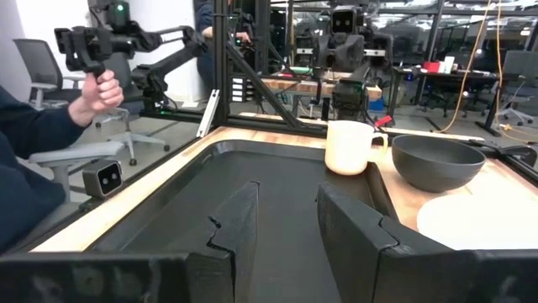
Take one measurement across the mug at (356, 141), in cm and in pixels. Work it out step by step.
True size: about 10.9 cm
Edge pixels: (353, 174), (359, 122)
Size in pixels = sqrt((359 - 353)^2 + (174 - 122)^2) = 52 px
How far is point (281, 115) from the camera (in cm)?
76.1
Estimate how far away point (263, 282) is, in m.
0.30
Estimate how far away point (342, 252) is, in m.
0.08
